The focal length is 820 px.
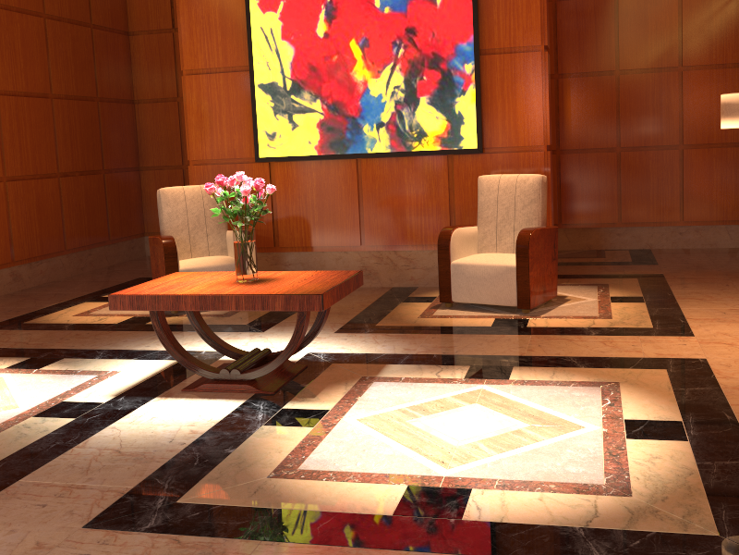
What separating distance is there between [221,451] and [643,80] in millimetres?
6532

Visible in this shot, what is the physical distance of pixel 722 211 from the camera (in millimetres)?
8314

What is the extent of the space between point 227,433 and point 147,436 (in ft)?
1.18

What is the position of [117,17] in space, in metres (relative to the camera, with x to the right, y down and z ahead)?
(-2.93, -3.02, 9.49)

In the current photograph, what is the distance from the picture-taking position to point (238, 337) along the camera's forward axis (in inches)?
219

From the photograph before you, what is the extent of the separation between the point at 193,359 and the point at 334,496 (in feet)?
5.57

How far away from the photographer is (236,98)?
23.6ft

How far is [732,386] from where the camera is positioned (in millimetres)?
3942

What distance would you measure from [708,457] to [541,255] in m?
2.86

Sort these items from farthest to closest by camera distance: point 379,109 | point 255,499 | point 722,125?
1. point 379,109
2. point 722,125
3. point 255,499

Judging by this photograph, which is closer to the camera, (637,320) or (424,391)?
(424,391)

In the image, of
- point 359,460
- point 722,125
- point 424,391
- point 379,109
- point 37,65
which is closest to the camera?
point 359,460

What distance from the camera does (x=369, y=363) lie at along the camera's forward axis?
473cm

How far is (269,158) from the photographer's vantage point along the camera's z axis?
23.4 ft

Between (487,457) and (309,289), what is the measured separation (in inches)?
52.0

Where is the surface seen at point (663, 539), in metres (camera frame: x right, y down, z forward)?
(0.90, 0.80, 2.53)

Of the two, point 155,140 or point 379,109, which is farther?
point 155,140

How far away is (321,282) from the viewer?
4.32m

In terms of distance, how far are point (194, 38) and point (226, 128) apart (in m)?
0.84

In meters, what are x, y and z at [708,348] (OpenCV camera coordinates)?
(1.94, 0.40, 4.64)

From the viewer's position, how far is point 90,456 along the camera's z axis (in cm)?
353

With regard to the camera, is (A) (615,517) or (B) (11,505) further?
(B) (11,505)

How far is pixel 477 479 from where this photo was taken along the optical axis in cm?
305
